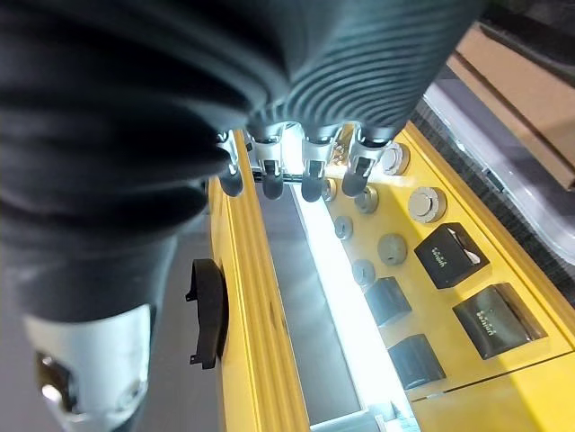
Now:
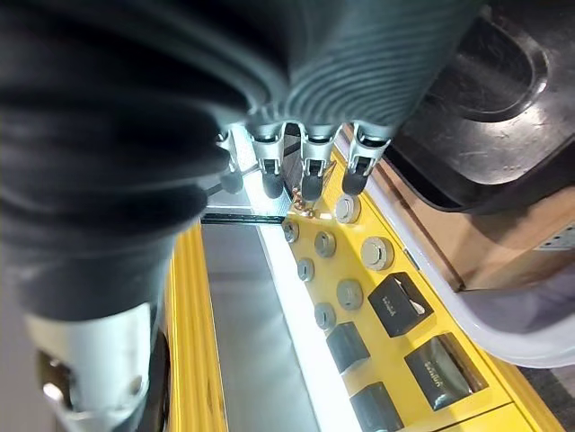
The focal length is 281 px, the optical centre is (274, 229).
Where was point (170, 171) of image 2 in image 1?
on the gripper
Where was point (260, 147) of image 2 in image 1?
on the gripper
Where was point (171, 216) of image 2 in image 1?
on the gripper
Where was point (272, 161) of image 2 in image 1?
on the gripper
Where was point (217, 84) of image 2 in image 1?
on the gripper
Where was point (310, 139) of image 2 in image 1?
on the gripper
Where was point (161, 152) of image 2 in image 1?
on the gripper
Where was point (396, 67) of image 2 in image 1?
on the gripper
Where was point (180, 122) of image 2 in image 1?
on the gripper
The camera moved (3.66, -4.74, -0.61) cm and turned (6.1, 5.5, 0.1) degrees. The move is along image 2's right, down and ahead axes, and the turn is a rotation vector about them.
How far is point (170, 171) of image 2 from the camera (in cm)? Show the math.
Same point in image 1: it moves with the camera, so can't triangulate
Estimated depth ≈ 6.5 cm
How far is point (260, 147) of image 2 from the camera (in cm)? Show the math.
Same point in image 1: it moves with the camera, so can't triangulate
Estimated depth ≈ 16.1 cm
